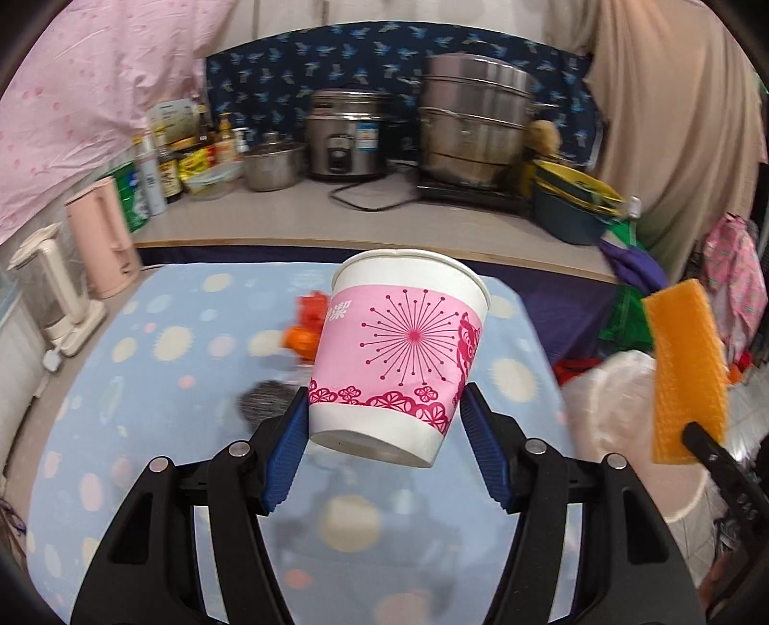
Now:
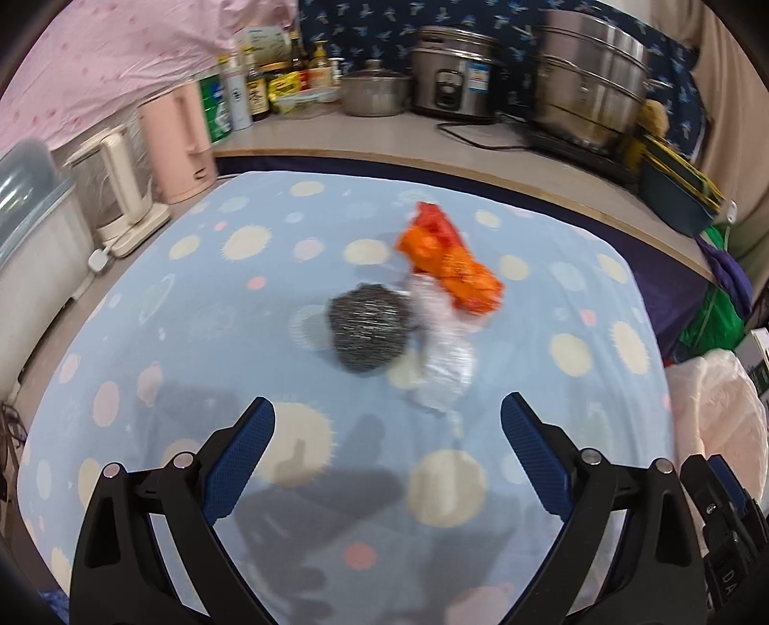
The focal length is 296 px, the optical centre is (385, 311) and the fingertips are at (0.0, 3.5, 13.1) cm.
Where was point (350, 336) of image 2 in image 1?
[256, 425]
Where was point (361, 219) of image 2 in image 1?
[263, 310]
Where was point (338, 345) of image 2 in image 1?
[250, 431]
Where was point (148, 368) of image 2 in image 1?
[119, 460]
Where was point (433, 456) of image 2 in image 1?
[334, 501]
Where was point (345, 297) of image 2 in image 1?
[248, 396]
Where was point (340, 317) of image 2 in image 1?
[247, 411]
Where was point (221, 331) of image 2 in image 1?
[167, 425]
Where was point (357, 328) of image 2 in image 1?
[259, 418]
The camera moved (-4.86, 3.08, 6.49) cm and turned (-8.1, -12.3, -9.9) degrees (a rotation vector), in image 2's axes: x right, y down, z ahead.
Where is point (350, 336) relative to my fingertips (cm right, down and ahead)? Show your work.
In image 1: (256, 425)
Lens distortion: too large to triangulate
Depth ≈ 18.8 cm
Right of the camera = (x − centre x) × depth / focal length = (350 − 385) × 18.8 / 296 = -2.2 cm
Down from the camera = (y − centre y) × depth / focal length = (336 − 311) × 18.8 / 296 = 1.6 cm
Offset = (right, down, depth) − fingertips = (-2.2, 1.6, 18.8) − (0.0, 3.5, 13.1) = (-2.2, -1.9, 5.7) cm
Between the fingers? no
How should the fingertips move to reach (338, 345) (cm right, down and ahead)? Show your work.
In image 1: (250, 431)
Lens distortion: too large to triangulate
Depth ≈ 19.6 cm
Right of the camera = (x − centre x) × depth / focal length = (338 − 385) × 19.6 / 296 = -3.1 cm
Down from the camera = (y − centre y) × depth / focal length = (345 − 311) × 19.6 / 296 = 2.3 cm
Offset = (right, down, depth) − fingertips = (-3.1, 2.3, 19.6) − (0.0, 3.5, 13.1) = (-3.1, -1.2, 6.5) cm
Between the fingers? no
